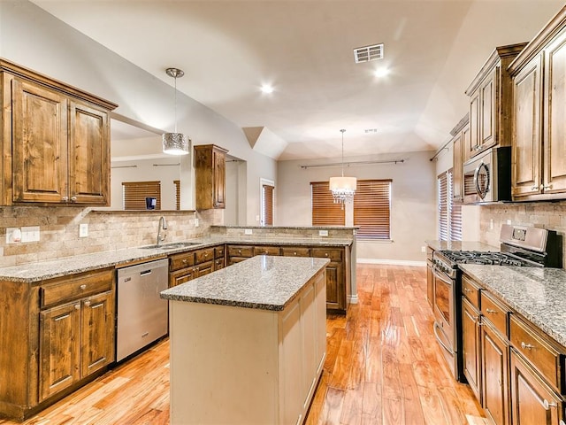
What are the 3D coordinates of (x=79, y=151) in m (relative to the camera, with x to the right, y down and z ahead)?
(-1.70, -0.51, 2.49)

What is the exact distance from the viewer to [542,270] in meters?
2.02

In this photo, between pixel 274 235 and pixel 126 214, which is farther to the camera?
pixel 274 235

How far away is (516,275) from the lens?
188cm

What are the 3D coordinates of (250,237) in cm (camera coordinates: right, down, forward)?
(-51, 40, 474)

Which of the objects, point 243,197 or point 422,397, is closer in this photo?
point 422,397

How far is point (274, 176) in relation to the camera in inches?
316

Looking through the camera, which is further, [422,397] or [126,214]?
[126,214]

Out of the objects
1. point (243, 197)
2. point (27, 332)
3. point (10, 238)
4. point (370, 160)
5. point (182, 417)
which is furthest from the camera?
point (370, 160)

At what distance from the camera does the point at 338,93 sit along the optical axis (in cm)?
425

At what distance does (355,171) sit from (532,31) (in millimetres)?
5405

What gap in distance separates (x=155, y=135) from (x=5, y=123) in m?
2.16

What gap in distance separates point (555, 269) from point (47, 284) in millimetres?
3445

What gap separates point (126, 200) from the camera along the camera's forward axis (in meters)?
4.07

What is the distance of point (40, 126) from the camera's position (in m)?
2.19

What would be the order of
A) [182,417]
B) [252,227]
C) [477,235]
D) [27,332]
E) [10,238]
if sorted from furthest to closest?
1. [252,227]
2. [477,235]
3. [10,238]
4. [27,332]
5. [182,417]

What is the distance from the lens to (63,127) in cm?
235

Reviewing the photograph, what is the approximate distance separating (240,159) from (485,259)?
15.5 ft

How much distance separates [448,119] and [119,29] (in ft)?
15.1

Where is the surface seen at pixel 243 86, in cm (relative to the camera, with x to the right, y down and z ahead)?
(-53, -171, 404)

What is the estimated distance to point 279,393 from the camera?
1.43 m

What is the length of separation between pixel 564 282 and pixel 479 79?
1727mm

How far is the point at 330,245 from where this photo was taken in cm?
382
